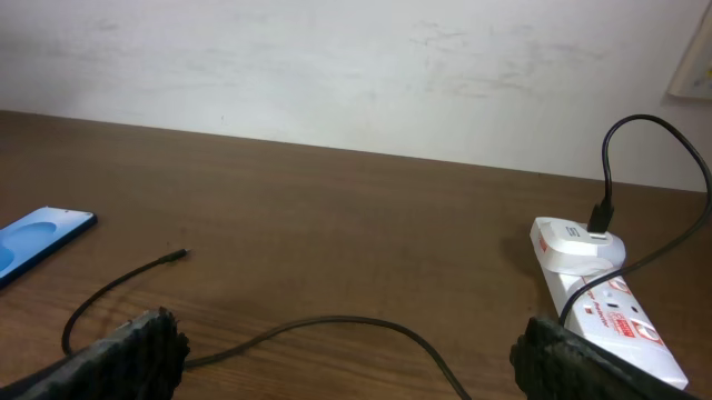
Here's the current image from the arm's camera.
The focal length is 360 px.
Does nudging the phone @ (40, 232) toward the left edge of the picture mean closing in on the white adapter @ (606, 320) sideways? no
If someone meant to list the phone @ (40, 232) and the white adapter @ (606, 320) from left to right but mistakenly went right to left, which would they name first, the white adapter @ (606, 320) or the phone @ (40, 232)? the white adapter
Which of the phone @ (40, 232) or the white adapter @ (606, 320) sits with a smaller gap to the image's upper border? the phone
